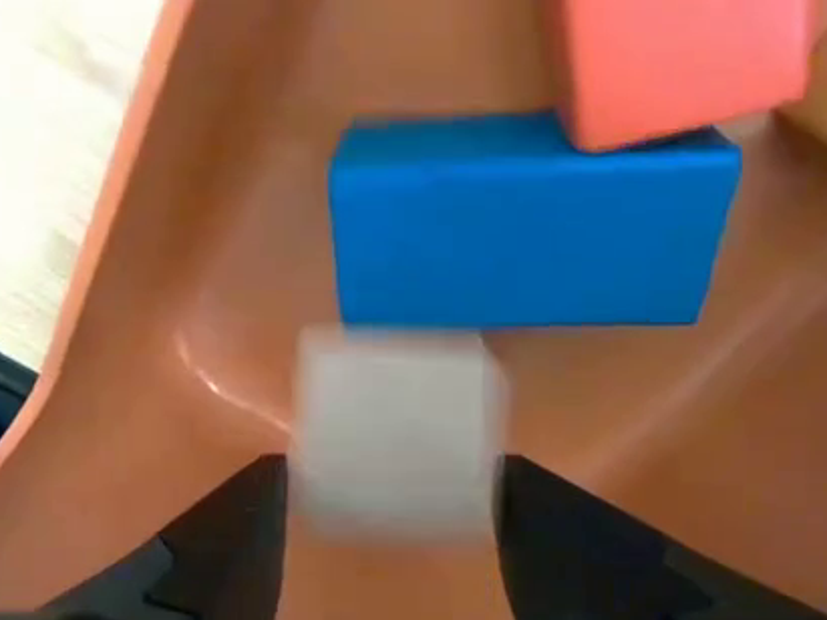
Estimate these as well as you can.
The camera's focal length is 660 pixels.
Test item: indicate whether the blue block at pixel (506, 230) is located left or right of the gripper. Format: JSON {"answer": "right"}
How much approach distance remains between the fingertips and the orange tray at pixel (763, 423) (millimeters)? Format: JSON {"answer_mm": 30}
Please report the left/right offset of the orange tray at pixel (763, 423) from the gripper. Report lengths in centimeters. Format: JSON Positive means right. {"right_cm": 8.2}
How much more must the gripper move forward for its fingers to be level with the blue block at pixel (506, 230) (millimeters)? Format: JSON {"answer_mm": 6}
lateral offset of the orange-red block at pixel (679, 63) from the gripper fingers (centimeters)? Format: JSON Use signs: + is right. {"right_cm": 3.7}
